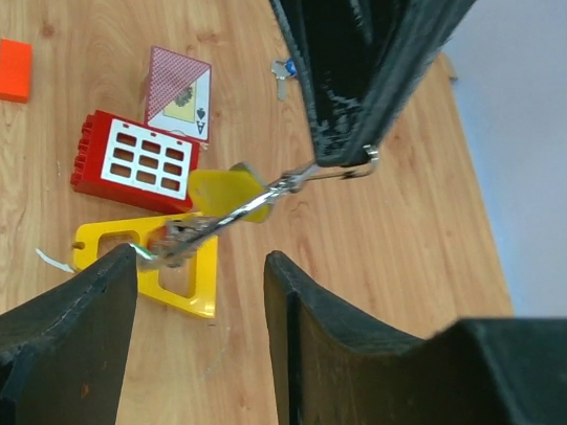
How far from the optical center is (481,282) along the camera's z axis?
64.4cm

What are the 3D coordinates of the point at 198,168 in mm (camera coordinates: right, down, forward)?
(-83, -43, 429)

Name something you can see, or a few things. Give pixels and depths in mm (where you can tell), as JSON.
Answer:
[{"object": "playing card", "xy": [178, 92], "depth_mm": 413}, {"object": "keyring", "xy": [349, 173]}, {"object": "blue-headed key", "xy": [283, 66]}, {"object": "red block", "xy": [140, 161], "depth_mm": 362}, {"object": "yellow-headed key", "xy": [227, 191]}]

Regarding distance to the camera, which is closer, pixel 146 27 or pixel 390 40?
pixel 390 40

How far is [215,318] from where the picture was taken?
0.401 metres

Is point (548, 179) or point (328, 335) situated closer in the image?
point (328, 335)

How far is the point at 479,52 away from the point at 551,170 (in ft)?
0.678

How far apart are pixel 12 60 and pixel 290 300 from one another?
357 mm

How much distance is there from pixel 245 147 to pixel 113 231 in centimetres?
17.6

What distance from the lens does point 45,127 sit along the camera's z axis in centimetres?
35.1

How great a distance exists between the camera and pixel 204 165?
1.427 ft

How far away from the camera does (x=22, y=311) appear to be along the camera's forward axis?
0.088 metres

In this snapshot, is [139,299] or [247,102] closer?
[139,299]

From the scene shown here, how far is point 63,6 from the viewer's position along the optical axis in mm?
387

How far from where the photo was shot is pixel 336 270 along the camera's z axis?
500 millimetres

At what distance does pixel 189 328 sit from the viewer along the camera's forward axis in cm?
38.4

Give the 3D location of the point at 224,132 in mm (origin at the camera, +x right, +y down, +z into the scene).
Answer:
(-62, -83, 459)

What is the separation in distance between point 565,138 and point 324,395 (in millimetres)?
674
